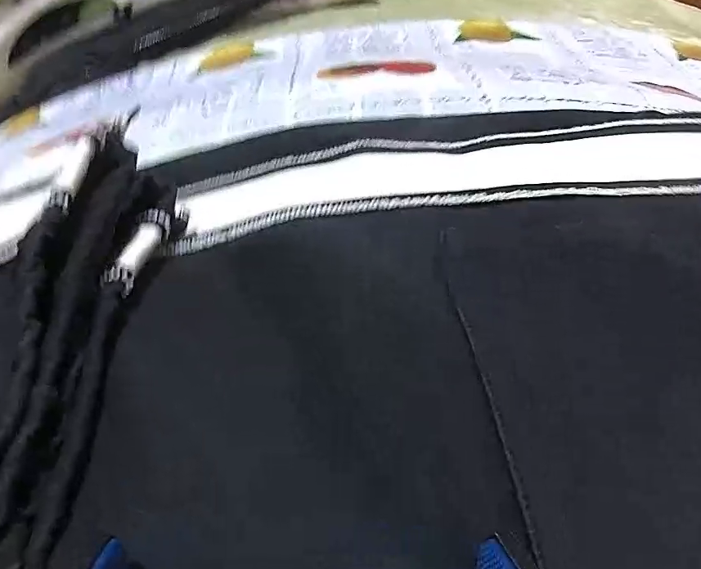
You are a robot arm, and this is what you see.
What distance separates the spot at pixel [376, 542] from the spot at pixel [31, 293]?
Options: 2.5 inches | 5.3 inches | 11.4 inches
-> 5.3 inches
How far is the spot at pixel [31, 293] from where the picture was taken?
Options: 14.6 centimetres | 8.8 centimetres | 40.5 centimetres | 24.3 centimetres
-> 14.6 centimetres
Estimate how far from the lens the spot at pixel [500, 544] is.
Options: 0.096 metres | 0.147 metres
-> 0.096 metres
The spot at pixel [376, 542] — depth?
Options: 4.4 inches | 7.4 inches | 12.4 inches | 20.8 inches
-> 4.4 inches
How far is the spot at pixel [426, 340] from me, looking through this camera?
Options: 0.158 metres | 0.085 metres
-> 0.158 metres
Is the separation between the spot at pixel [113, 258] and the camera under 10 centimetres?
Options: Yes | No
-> No
